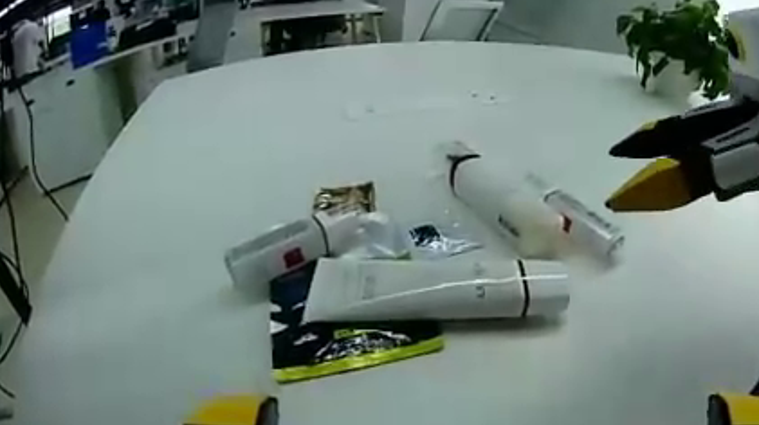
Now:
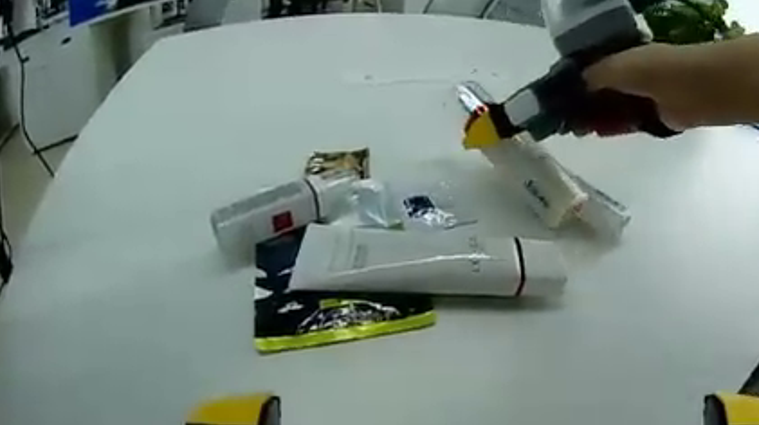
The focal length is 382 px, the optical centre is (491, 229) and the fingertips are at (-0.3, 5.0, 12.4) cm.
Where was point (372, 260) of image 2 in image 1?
[381, 290]
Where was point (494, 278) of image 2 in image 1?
[499, 301]
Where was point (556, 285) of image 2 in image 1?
[559, 304]
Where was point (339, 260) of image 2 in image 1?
[350, 291]
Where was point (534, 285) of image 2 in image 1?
[538, 305]
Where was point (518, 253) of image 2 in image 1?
[521, 275]
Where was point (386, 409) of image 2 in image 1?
out of view
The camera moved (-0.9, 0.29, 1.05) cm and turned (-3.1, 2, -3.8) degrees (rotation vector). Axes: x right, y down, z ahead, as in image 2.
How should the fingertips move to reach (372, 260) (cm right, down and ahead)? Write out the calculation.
Same point in image 1: (381, 290)
Lens distortion: small
Without the rotation = (381, 290) rotated by (3.1, -2, 3.8) degrees = (364, 262)
Parallax in x = 364 - 372 = -8 px, too small to triangulate
Estimated depth ~ 24.5 cm
Right of the camera ~ -7.9 cm
Down from the camera ~ 2.0 cm
Offset = (right, down, depth) - fingertips = (-7.9, 2.0, 24.5) - (-0.3, 5.0, 12.4) = (-7.6, -3.0, 12.1) cm
Is that point where the fingertips would close? no
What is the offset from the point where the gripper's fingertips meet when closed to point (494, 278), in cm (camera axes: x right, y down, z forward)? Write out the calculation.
Same point in image 1: (499, 301)
Lens distortion: too large to triangulate
Estimated depth ~ 25.4 cm
Right of the camera = (x - centre x) * depth / focal length = (494 - 491) * 25.4 / 382 = 0.2 cm
Down from the camera = (y - centre y) * depth / focal length = (278 - 229) * 25.4 / 382 = 3.3 cm
Offset = (right, down, depth) - fingertips = (0.2, 3.3, 25.4) - (-0.3, 5.0, 12.4) = (0.5, -1.7, 13.0) cm
Is that point where the fingertips would close? no
